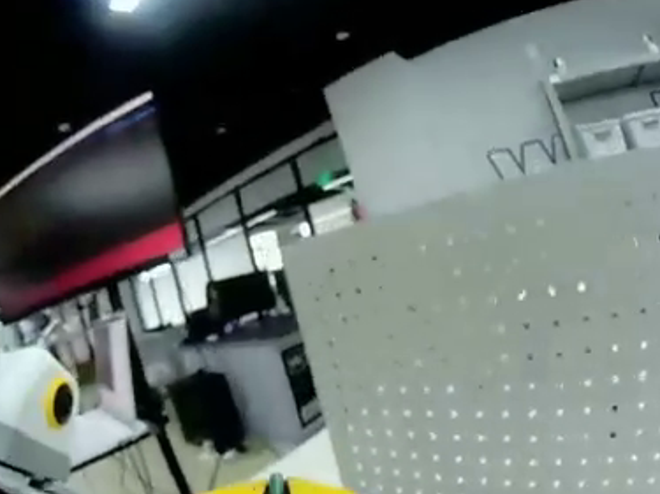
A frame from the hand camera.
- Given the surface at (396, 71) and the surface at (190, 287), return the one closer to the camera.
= surface at (396, 71)
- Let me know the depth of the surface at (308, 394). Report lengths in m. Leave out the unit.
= 2.50
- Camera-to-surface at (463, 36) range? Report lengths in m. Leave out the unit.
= 2.53
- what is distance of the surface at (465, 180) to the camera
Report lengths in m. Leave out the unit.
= 2.69
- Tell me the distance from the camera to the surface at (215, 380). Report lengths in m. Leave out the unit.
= 2.39
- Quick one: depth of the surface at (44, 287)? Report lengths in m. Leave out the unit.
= 0.64
